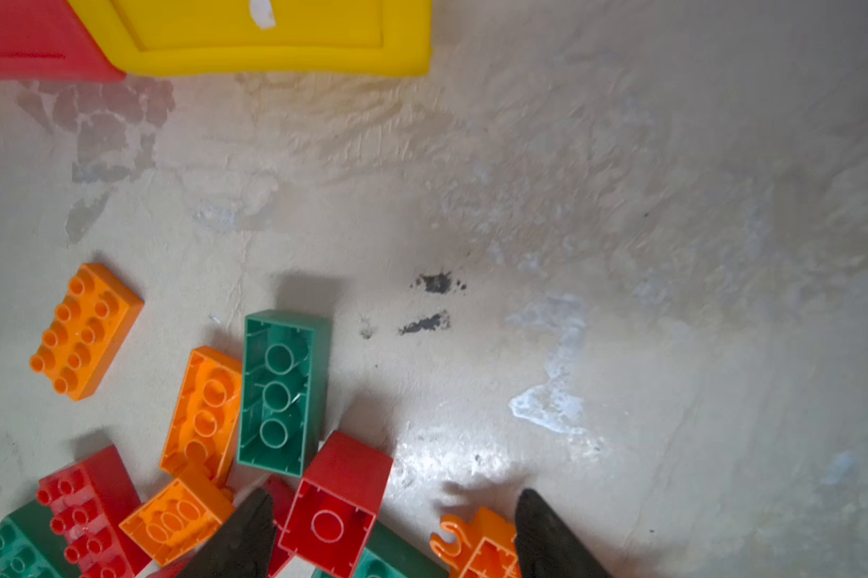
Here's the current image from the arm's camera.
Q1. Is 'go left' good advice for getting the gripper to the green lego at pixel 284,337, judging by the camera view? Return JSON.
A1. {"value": "yes"}

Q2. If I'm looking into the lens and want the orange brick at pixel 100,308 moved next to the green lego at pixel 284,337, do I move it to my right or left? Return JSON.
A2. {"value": "left"}

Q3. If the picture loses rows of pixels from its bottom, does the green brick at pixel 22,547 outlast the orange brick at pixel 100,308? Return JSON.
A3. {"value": "no"}

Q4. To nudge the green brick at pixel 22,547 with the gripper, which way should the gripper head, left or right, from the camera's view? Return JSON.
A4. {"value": "left"}

